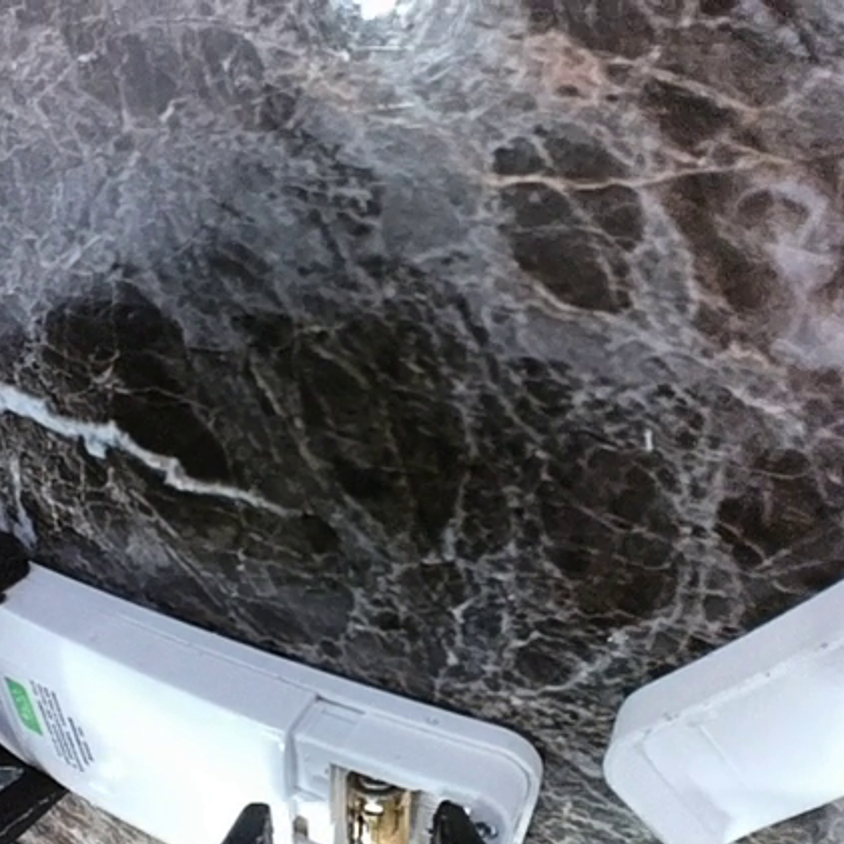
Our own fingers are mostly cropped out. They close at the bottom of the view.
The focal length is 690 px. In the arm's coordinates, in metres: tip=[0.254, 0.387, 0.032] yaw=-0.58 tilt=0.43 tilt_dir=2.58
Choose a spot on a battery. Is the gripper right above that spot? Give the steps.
Battery: pixel (375, 802)
Going straight down, the gripper lands at: (362, 812)
Gap right in the picture ≈ 0.002 m
Gap up in the picture ≈ 0.002 m
Picture right, in the arm's axes = (cos(yaw), sin(yaw)) = (cos(-0.58), sin(-0.58)) = (0.836, -0.548)
Picture up, in the arm's axes = (-sin(yaw), cos(yaw)) = (0.548, 0.836)
Move = gap right × picture right + gap up × picture up = 0.002 × (0.836, -0.548) + 0.002 × (0.548, 0.836) = (0.003, 0.001) m
New position = tip + move = (0.254, 0.387) + (0.003, 0.001) = (0.257, 0.388) m
Distance to move = √(0.003² + 0.001²) = 0.003 m
Lined up (within 0.02 m)? 0.003 < 0.02, so yes
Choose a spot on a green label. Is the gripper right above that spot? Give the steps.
Green label: pixel (19, 692)
Going straight down, the gripper lands at: (362, 812)
Gap right in the picture ≈ -0.076 m
Gap up in the picture ≈ -0.006 m (measured parallel to the ground, though from here the point appears above the landing spot)
Picture right, in the arm's axes = (cos(yaw), sin(yaw)) = (cos(-0.58), sin(-0.58)) = (0.836, -0.548)
Picture up, in the arm's axes = (-sin(yaw), cos(yaw)) = (0.548, 0.836)
Move = gap right × picture right + gap up × picture up = -0.076 × (0.836, -0.548) + (-0.006) × (0.548, 0.836) = (-0.067, 0.037) m
New position = tip + move = (0.254, 0.387) + (-0.067, 0.037) = (0.187, 0.424) m
Distance to move = √((-0.067)² + 0.037²) = 0.077 m
Lined up (within 0.02 m)? 0.077 ≥ 0.02, so no
